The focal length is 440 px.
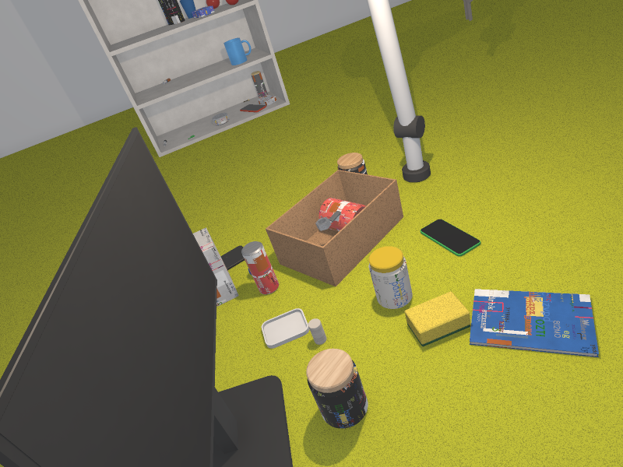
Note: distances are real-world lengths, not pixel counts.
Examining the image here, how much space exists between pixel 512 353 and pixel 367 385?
0.872ft

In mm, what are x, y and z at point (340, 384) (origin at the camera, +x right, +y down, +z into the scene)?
(46, 237, 694)

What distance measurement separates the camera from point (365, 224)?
1.085 m

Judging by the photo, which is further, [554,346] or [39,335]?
[554,346]

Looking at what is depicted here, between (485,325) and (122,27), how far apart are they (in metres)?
2.106

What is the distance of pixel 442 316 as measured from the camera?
0.843m

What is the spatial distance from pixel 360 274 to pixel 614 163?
2.383 feet

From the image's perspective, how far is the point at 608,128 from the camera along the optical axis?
1.284 metres

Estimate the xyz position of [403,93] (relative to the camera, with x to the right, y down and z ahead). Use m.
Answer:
(0.243, -0.371, 1.173)

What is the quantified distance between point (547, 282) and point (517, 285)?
0.057m

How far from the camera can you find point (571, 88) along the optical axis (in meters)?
1.549

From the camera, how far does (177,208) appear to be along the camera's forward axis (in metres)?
0.840

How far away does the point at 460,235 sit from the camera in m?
1.068

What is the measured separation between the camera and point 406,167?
134.6 centimetres

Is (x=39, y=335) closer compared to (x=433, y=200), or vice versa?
(x=39, y=335)

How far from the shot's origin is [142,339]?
0.530m

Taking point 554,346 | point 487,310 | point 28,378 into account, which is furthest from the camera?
point 487,310

